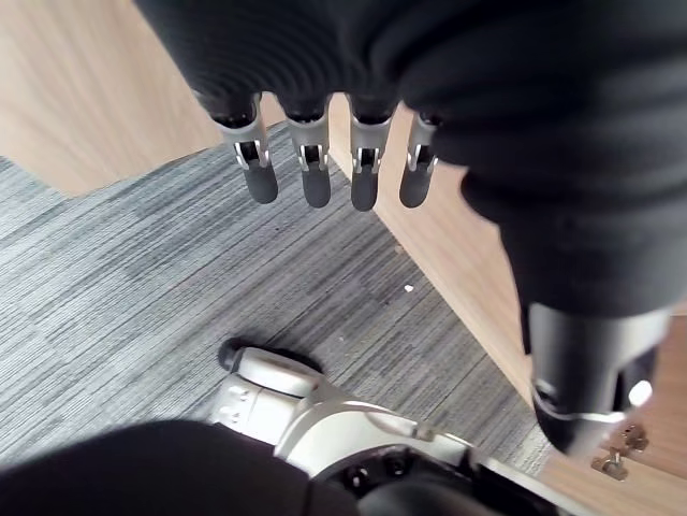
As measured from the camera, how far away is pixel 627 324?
55mm

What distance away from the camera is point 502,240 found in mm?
61

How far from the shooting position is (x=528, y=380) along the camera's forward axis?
0.67 meters

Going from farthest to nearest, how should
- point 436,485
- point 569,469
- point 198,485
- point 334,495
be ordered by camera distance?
1. point 569,469
2. point 436,485
3. point 334,495
4. point 198,485

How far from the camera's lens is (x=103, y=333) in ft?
1.80

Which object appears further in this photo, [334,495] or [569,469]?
[569,469]

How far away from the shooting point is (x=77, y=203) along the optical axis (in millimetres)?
570

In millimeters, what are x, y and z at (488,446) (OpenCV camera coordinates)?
(276, 366, 668)

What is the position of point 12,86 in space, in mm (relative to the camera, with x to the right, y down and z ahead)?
(-335, -177, 312)

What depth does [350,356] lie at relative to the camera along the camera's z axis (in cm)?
63.3

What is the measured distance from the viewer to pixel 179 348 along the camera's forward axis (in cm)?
57.0

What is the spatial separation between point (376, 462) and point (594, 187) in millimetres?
124

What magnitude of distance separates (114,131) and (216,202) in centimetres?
20.2

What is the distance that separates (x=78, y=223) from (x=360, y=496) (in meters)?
0.68

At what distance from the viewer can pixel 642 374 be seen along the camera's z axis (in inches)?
2.43

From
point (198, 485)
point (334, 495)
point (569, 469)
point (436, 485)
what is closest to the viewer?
point (198, 485)

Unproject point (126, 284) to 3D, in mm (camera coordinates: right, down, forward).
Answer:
(-396, 30, 567)

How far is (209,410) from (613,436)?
711 millimetres

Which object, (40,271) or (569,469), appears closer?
(40,271)

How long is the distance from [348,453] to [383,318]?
0.52 metres

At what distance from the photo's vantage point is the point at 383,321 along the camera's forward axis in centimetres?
65.9

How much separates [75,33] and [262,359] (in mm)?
396

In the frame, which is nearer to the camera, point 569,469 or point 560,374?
point 560,374
